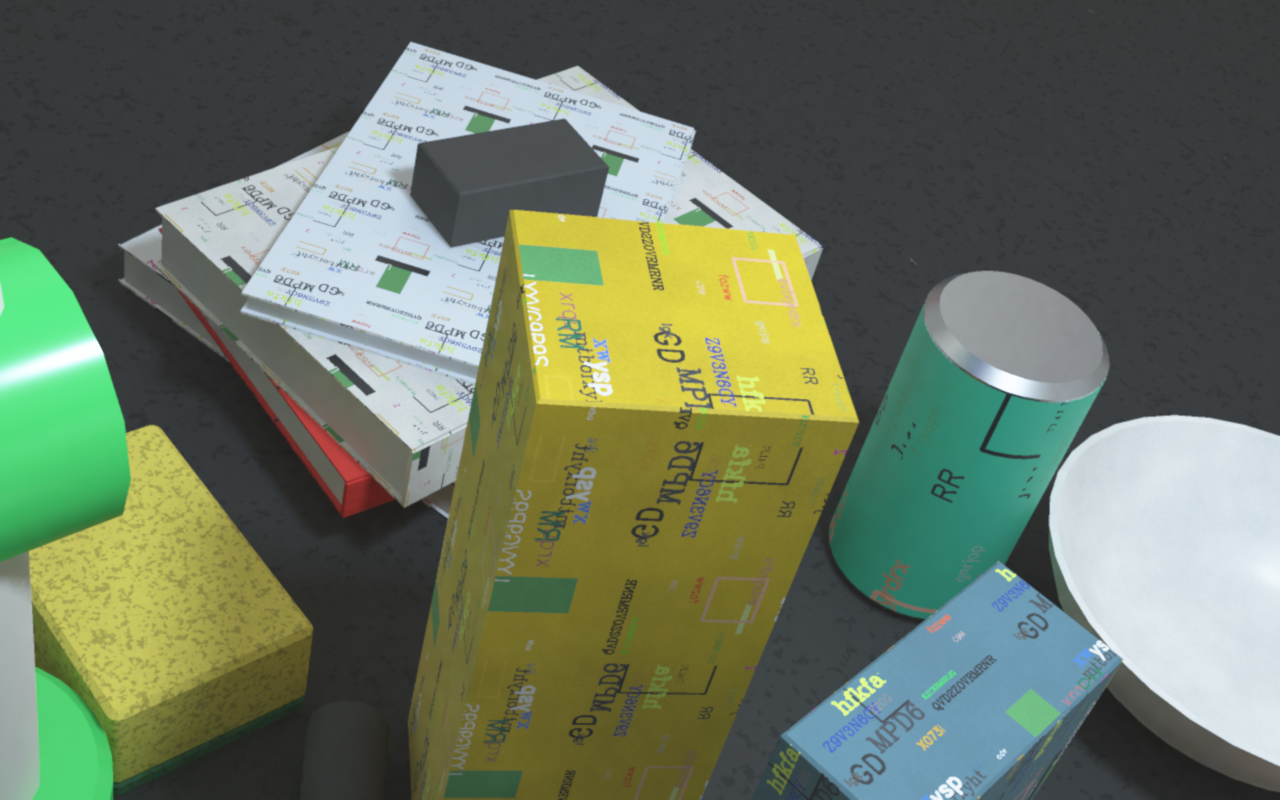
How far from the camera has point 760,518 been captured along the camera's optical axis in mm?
384

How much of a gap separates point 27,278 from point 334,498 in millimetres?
225

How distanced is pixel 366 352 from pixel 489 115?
5.91 inches

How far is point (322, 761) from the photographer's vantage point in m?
0.488

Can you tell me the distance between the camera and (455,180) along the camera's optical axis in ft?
1.933

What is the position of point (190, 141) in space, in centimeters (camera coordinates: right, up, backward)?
(-20.2, 11.6, -73.6)

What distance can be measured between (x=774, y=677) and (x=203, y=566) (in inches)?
7.96

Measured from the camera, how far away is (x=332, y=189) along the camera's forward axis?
612mm

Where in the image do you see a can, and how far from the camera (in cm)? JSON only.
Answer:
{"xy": [965, 438], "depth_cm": 55.2}

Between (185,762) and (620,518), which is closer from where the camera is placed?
(620,518)

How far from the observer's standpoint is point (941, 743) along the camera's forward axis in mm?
342

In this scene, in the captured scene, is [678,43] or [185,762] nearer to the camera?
[185,762]

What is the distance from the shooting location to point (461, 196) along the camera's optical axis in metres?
0.585

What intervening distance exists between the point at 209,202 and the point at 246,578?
0.539ft

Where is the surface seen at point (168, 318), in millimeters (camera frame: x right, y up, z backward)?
(-187, 32, -648)

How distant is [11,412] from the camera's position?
1.120 feet

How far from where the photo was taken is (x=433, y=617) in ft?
1.597

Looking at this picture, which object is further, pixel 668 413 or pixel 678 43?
pixel 678 43
